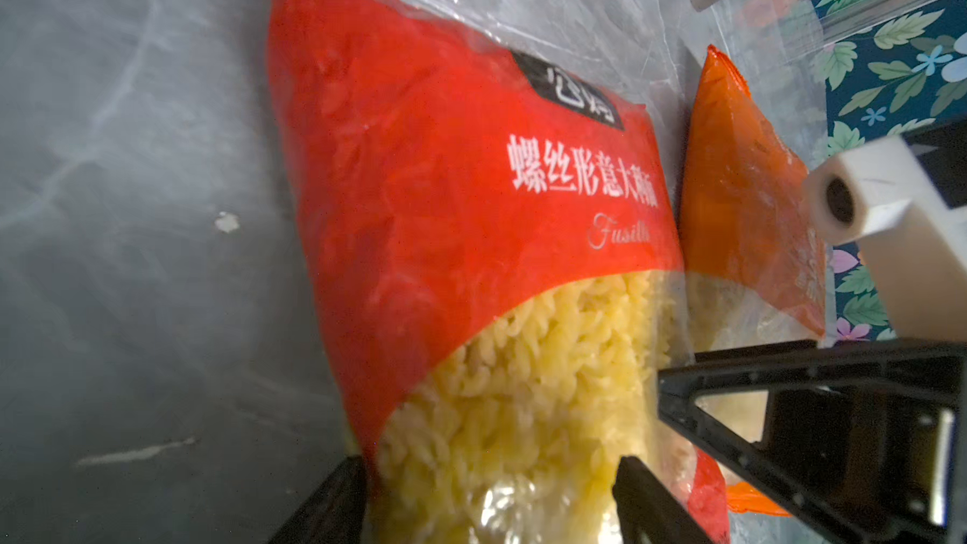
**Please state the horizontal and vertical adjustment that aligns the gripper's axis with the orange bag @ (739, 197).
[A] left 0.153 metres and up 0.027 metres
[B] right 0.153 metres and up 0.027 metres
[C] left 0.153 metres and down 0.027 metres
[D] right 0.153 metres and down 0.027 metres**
[B] right 0.153 metres and up 0.027 metres

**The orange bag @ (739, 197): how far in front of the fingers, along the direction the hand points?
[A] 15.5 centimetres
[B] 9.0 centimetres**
[A] 15.5 centimetres

